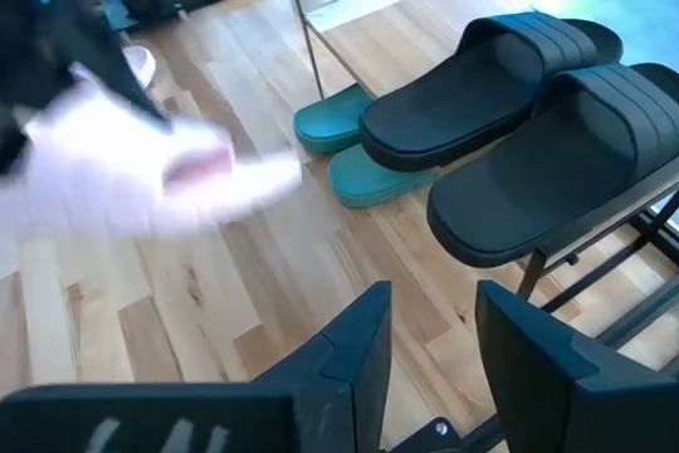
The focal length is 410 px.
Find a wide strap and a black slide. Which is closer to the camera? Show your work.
Wide strap: pixel (563, 45), depth ~ 32.4 cm
Black slide: pixel (648, 106), depth ~ 27.9 cm
Comparison: 27.9 < 32.4
Closer to the camera: black slide
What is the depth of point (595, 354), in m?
0.066
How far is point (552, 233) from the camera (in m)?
0.271
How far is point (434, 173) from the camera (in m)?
0.502
